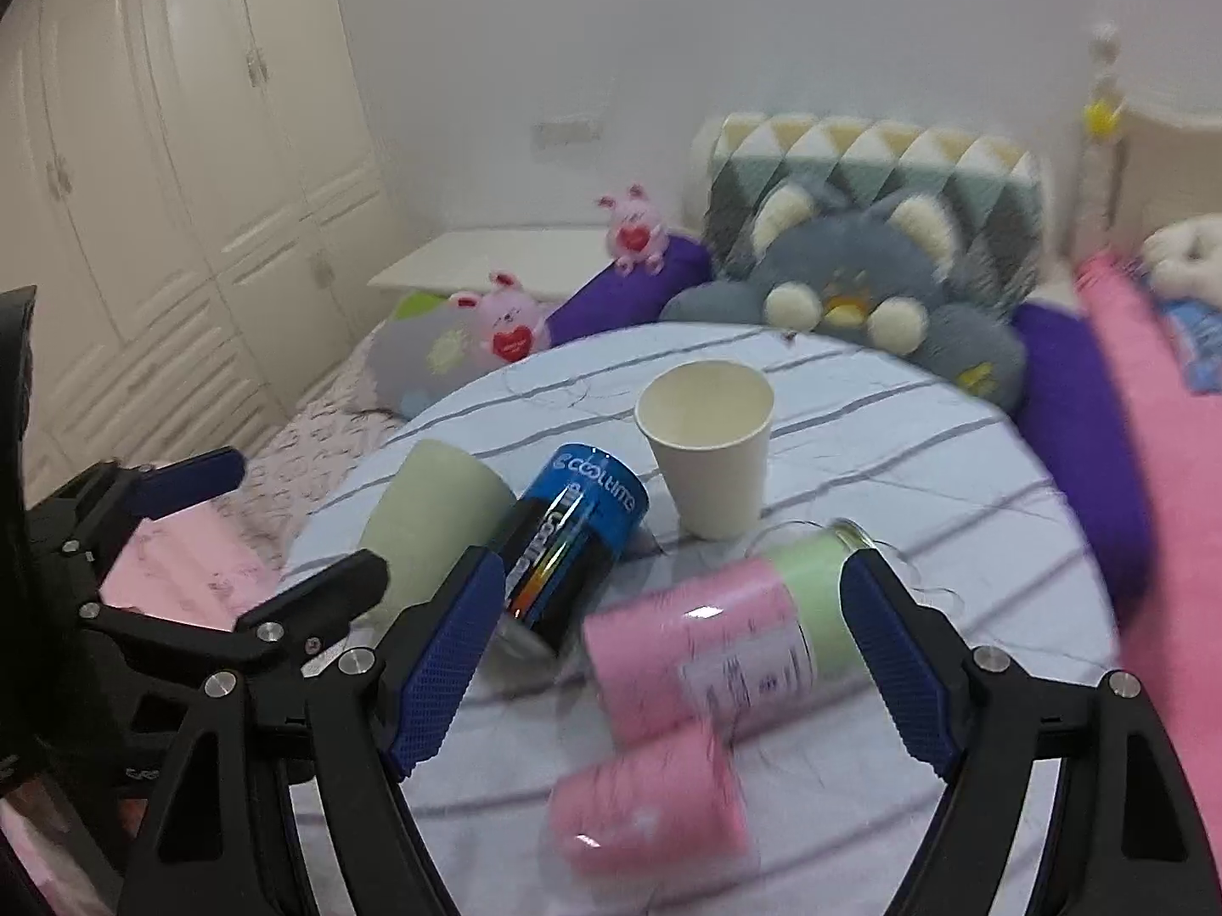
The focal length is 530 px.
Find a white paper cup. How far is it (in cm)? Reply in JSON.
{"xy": [705, 418], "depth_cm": 27.5}
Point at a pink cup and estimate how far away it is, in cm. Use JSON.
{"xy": [662, 805], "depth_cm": 14.3}
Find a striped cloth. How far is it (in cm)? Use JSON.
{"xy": [880, 445], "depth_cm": 33.9}
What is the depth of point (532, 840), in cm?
17.5
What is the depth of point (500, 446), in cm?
38.4
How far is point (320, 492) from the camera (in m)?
0.99
